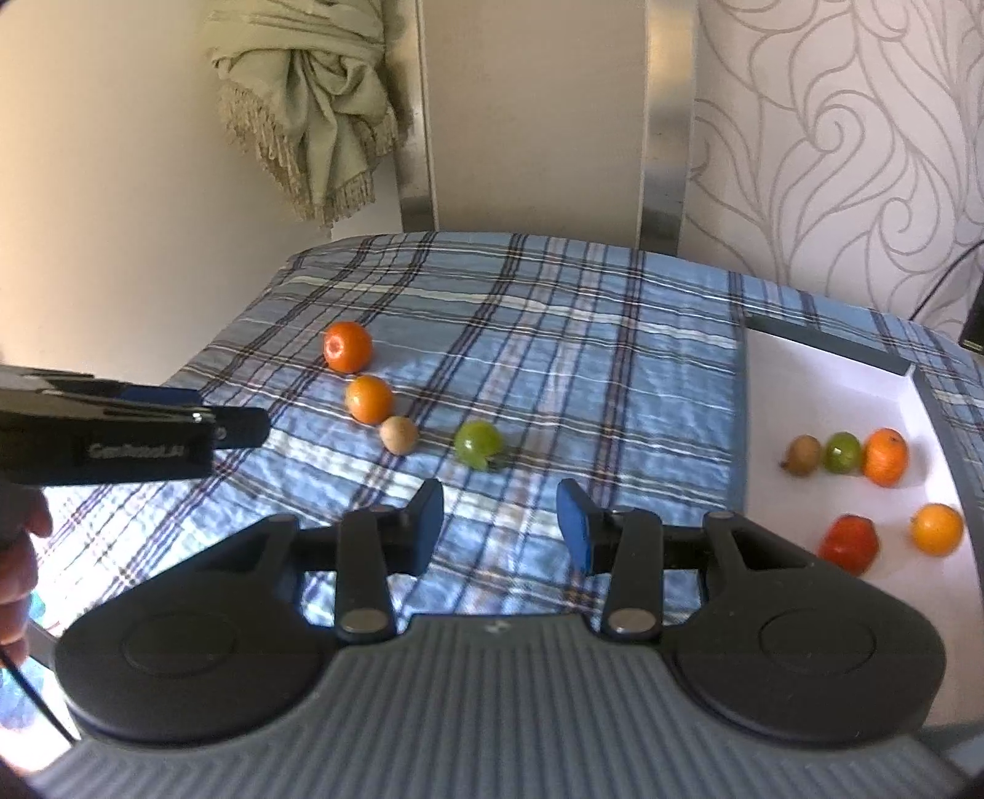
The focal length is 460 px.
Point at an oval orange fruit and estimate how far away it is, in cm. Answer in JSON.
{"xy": [367, 395], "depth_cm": 28.2}
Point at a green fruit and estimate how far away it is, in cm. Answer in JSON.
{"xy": [842, 456], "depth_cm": 21.9}
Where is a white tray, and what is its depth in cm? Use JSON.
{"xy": [821, 384], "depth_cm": 29.9}
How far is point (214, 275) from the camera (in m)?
0.519
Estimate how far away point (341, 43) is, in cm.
41.1
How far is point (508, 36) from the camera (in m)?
0.434
